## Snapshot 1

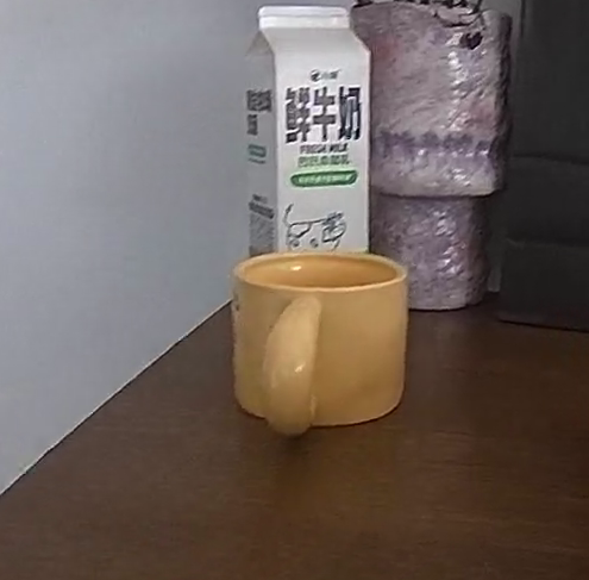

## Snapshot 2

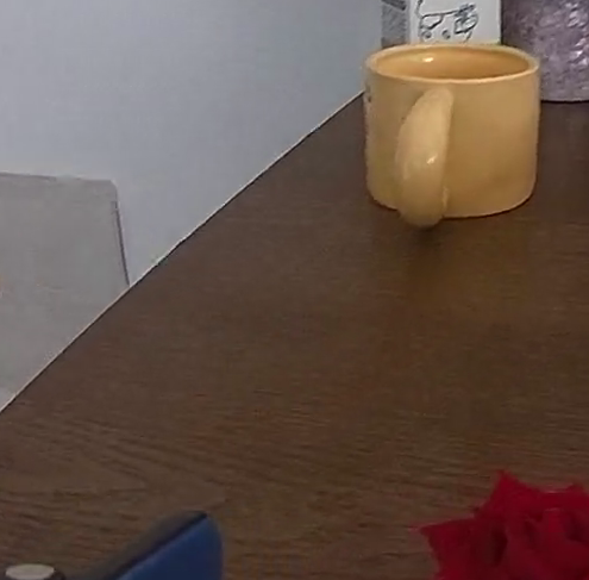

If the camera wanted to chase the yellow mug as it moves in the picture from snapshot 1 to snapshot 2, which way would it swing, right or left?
right
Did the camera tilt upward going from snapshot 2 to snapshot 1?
yes
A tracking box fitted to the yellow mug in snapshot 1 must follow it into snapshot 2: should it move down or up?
up
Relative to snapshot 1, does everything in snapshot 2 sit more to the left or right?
right
